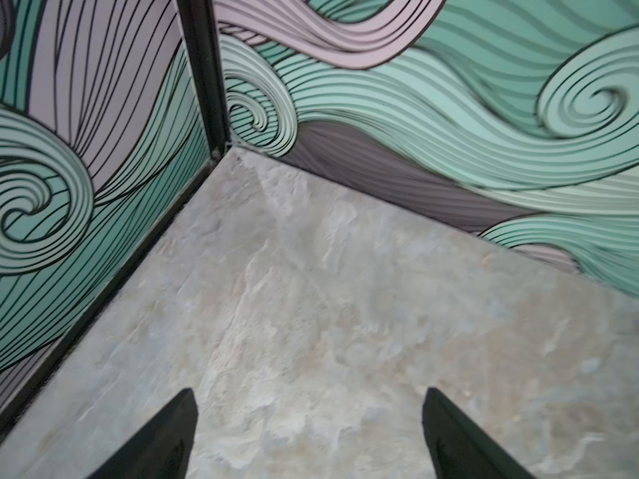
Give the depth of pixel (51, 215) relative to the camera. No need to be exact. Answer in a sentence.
Pixel (51, 215) has a depth from the camera of 25 cm.
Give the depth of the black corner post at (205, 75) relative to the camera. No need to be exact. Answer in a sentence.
The black corner post at (205, 75) has a depth from the camera of 37 cm.
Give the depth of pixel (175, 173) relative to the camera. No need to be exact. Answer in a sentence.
Pixel (175, 173) has a depth from the camera of 40 cm.
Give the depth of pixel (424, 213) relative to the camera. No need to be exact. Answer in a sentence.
Pixel (424, 213) has a depth from the camera of 44 cm.
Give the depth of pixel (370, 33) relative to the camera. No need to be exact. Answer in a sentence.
Pixel (370, 33) has a depth from the camera of 30 cm.
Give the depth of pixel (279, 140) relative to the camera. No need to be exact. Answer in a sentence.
Pixel (279, 140) has a depth from the camera of 44 cm.
